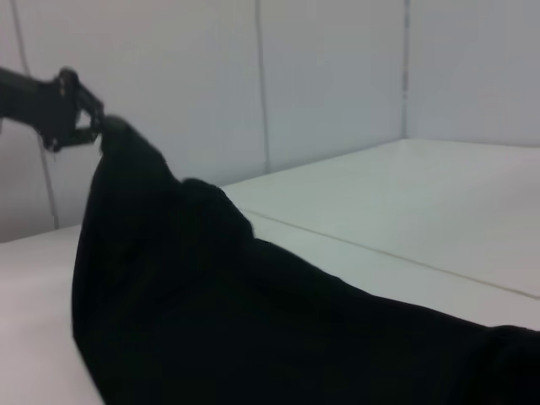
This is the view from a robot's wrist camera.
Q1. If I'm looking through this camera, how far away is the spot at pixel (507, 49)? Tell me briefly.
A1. Close to 99.8 centimetres.

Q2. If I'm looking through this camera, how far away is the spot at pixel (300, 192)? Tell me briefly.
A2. Close to 84.5 centimetres.

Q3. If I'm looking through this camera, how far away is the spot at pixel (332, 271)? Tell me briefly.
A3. Close to 51.9 centimetres.

